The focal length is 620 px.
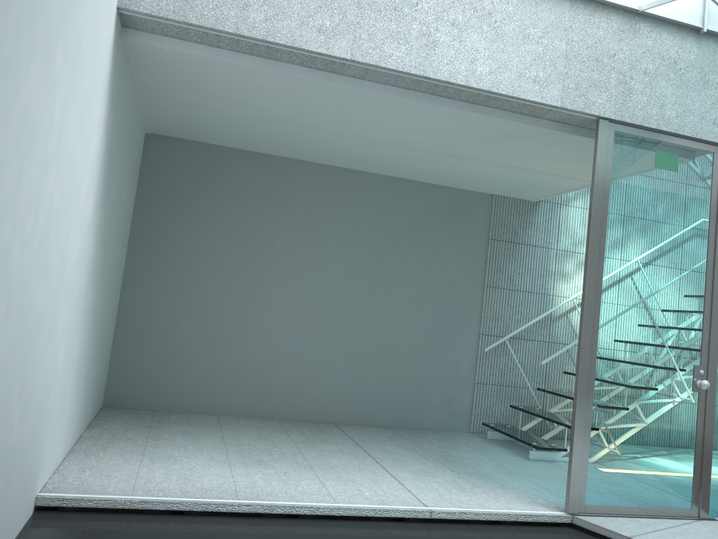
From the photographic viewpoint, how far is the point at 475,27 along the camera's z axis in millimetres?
3120

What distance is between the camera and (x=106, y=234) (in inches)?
132

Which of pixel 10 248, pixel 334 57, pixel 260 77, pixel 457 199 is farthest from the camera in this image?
pixel 457 199

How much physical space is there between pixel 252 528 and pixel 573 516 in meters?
1.60

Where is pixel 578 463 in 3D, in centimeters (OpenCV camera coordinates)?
(110, 109, 313)

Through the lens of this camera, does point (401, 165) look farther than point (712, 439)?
Yes

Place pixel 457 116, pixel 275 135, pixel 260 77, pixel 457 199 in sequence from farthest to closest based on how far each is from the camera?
pixel 457 199 > pixel 275 135 > pixel 457 116 > pixel 260 77

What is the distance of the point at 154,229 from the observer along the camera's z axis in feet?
15.0

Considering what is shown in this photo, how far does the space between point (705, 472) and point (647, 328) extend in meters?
0.84

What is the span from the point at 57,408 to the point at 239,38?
1810 millimetres

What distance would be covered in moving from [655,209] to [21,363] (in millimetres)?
3079

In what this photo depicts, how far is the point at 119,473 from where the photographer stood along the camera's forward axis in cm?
290

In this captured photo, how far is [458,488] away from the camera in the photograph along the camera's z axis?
3338mm

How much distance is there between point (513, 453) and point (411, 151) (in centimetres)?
228

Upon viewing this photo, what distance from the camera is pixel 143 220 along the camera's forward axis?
14.9 ft

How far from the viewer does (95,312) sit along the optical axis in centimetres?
336

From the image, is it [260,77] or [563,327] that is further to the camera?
[563,327]

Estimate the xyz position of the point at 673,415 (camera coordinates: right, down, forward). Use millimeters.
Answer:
(1677, 891, 3314)

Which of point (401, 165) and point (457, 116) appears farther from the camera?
point (401, 165)

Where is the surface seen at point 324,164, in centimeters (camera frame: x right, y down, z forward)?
(-27, -66, 494)

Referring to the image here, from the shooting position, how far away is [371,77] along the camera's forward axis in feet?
10.2

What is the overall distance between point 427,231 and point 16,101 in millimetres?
3895

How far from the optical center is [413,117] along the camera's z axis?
3533 millimetres
